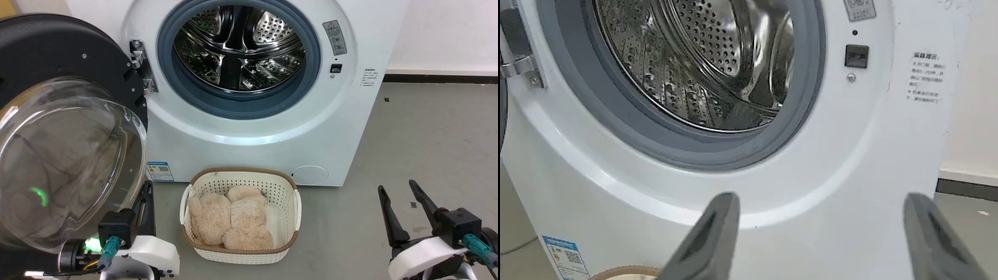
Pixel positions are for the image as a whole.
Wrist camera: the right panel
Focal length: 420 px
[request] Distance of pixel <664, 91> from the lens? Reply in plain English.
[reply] Pixel <664, 91> is at a depth of 812mm.
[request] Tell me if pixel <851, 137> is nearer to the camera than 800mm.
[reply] yes
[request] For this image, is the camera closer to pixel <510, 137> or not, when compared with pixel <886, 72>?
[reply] no
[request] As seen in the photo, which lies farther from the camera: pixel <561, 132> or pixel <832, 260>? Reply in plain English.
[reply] Ranking pixel <561, 132> and pixel <832, 260> by depth, the farther comes out as pixel <561, 132>.
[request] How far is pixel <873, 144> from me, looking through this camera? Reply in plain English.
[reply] Measured from the camera, pixel <873, 144> is 419mm away.
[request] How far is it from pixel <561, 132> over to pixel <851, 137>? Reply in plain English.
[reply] The segment joining pixel <561, 132> and pixel <851, 137> has a length of 400mm.
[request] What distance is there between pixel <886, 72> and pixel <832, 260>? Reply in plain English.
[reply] Measured point to point, pixel <886, 72> and pixel <832, 260> are 256mm apart.
